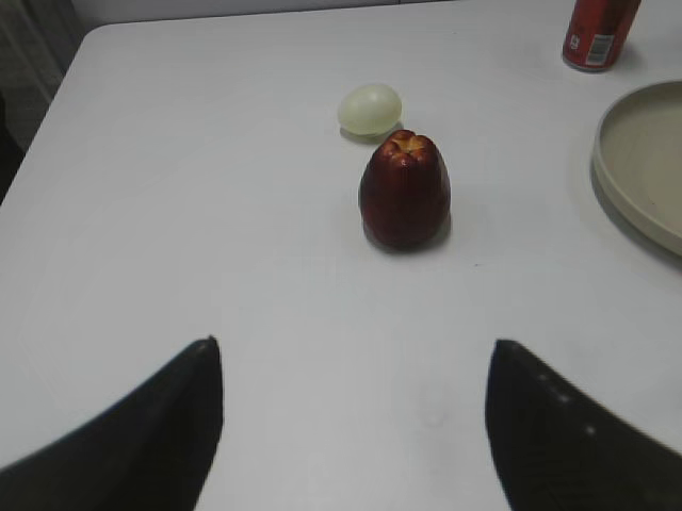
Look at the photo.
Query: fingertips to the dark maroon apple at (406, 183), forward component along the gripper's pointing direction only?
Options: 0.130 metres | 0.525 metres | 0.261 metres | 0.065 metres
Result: 0.261 metres
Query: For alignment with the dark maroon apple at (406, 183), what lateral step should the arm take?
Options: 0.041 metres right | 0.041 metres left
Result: 0.041 metres right
